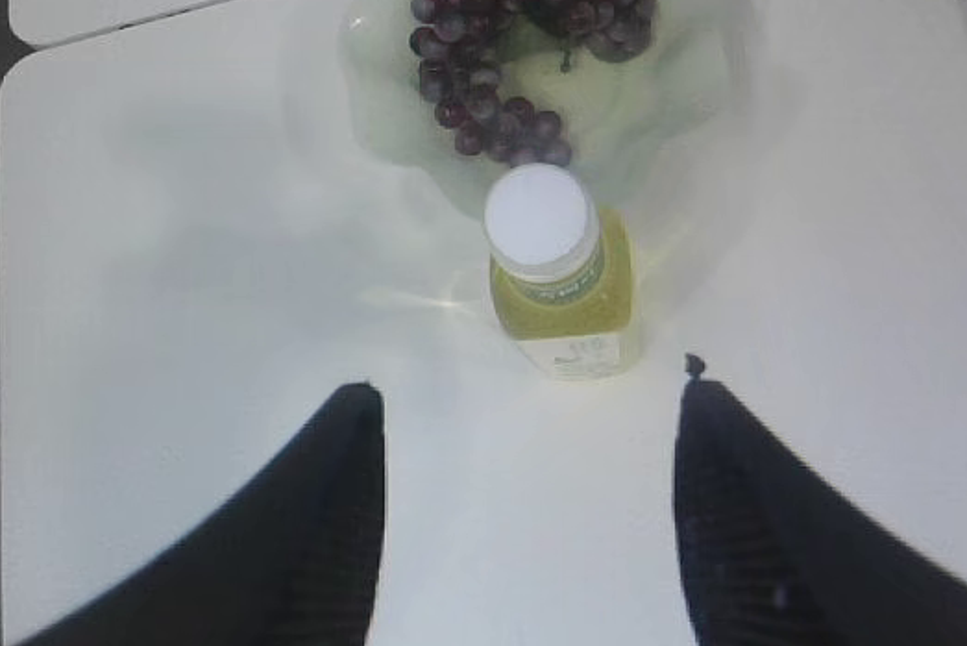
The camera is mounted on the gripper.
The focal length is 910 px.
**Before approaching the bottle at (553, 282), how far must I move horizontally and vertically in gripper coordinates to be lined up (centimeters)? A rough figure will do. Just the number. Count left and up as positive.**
[-1, -7]

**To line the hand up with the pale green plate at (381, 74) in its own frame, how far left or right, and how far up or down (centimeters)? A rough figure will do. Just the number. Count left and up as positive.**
[8, -5]

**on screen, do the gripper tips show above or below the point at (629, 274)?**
below

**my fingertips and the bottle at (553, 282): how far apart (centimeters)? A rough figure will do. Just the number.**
21

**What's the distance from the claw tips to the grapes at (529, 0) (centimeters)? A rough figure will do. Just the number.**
42

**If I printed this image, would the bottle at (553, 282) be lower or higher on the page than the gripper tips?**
higher

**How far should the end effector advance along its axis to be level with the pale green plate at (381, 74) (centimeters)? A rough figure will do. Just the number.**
43

